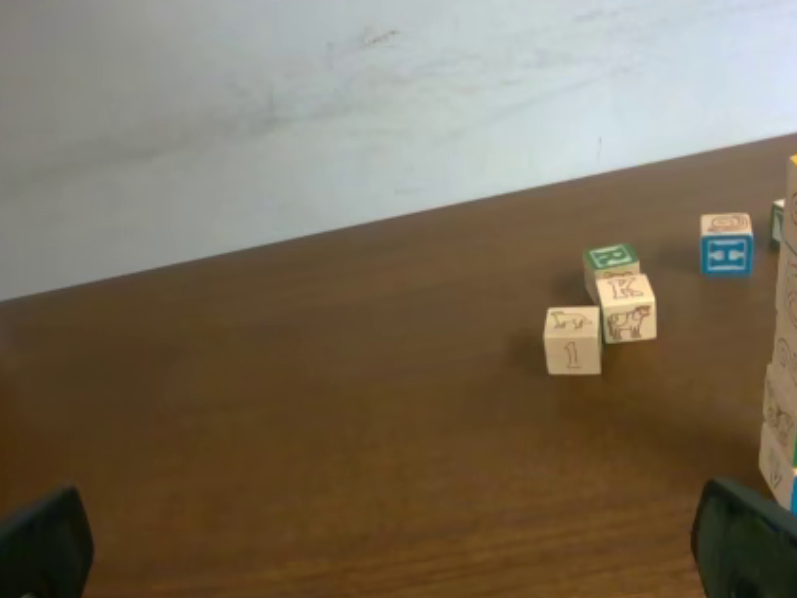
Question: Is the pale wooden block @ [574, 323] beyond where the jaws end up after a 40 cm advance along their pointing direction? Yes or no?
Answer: No

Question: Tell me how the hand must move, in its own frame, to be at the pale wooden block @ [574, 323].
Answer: 10.2 cm right, 9.9 cm down and 24.4 cm forward

